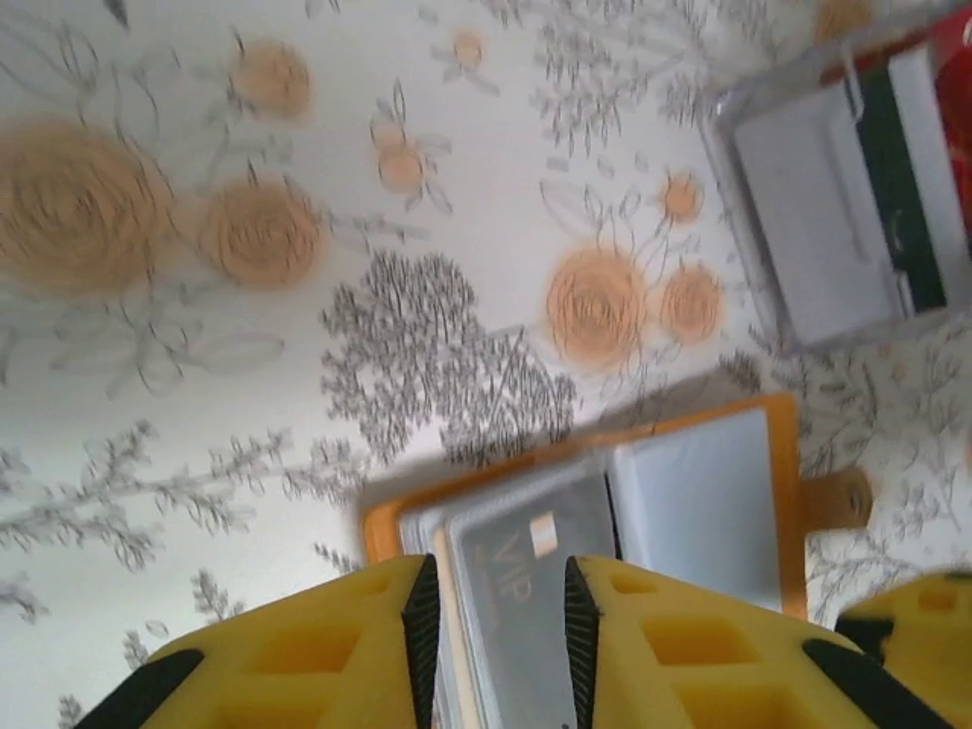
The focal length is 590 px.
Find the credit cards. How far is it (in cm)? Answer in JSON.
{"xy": [899, 190], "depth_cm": 19.8}
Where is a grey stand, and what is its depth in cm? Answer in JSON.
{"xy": [805, 228], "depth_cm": 21.2}
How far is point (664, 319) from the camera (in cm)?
21.0
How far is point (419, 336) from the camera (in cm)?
17.1
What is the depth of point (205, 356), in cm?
14.7
